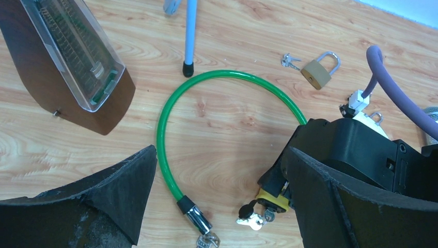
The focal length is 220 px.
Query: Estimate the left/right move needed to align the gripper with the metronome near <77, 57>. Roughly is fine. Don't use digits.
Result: Six inches left.
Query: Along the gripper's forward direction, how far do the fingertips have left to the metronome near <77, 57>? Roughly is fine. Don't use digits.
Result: Four inches.
